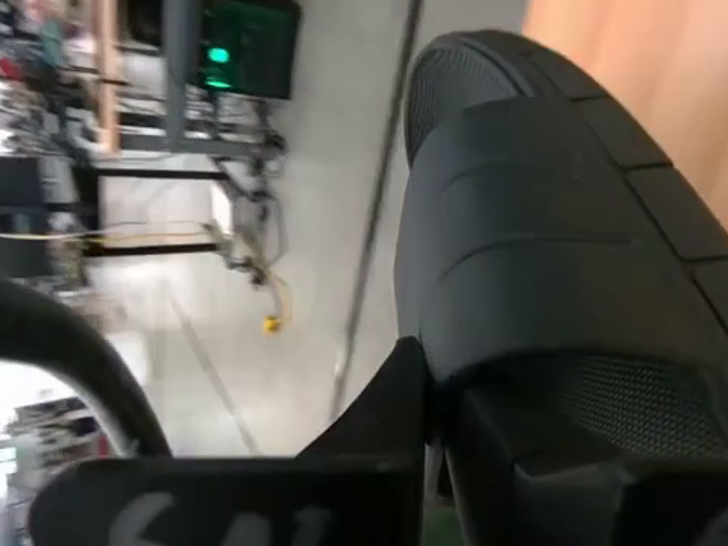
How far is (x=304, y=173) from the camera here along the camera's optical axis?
2.649 m

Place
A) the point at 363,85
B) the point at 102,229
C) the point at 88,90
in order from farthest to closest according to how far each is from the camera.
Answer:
the point at 102,229 → the point at 88,90 → the point at 363,85

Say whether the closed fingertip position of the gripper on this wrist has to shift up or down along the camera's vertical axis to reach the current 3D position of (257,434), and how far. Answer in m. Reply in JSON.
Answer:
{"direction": "down", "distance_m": 1.157}

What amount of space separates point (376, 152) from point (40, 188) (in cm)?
185.8

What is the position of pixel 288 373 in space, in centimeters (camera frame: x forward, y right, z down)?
(306.0, -45.9, 62.4)

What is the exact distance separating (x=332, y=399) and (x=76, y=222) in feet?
5.537

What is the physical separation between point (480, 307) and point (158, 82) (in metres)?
3.136

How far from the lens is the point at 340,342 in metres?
2.474

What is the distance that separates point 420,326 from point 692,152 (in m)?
0.142

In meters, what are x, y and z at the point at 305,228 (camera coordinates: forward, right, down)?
(2.691, -0.312, -0.242)

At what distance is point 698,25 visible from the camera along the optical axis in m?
0.166

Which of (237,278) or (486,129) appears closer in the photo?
(486,129)

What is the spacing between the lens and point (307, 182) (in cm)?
262.5

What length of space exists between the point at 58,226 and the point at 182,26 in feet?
4.124

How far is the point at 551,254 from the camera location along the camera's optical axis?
9.1 cm

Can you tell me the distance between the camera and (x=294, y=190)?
2.757m

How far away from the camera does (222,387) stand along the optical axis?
13.688ft

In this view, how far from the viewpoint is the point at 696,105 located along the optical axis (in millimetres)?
169

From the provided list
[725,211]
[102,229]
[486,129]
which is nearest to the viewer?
[486,129]

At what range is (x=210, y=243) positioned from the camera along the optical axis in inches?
138.37

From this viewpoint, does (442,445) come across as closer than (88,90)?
Yes

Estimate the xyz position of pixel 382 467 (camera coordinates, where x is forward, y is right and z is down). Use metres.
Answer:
(0.035, 0.001, 0.014)

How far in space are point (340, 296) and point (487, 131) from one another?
2.333 metres

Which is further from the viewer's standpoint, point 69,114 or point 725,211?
point 69,114

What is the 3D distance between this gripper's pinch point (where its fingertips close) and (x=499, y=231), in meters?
0.033

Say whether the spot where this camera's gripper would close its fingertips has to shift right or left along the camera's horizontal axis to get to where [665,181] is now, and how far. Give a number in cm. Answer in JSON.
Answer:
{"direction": "right", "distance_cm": 4.7}

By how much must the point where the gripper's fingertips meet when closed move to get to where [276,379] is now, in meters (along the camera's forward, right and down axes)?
(3.118, -0.579, 0.677)
